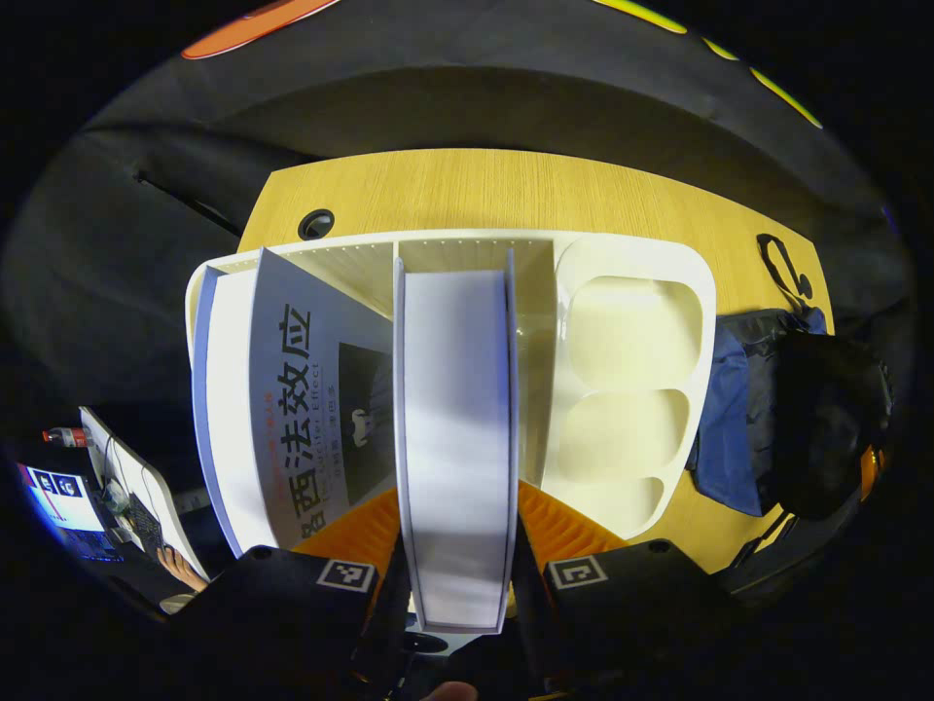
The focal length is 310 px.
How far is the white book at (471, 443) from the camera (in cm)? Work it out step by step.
True size ≈ 4.0 cm
Edge pixels: (396, 445), (517, 443)
Size in the image = √((517 - 396)² + (445 - 443)²) = 121 px
Depth = focal length · true size / size in the image = 310 · 4.0 / 121 = 10.2 cm
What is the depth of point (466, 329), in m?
0.100
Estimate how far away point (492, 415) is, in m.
0.097
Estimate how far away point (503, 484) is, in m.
0.095
